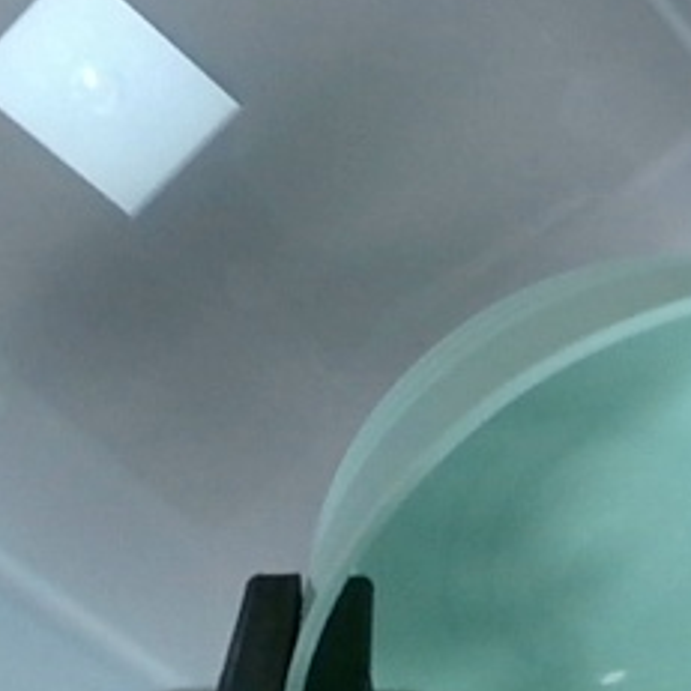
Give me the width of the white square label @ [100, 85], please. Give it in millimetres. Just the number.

47

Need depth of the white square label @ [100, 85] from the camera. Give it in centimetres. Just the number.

24.6

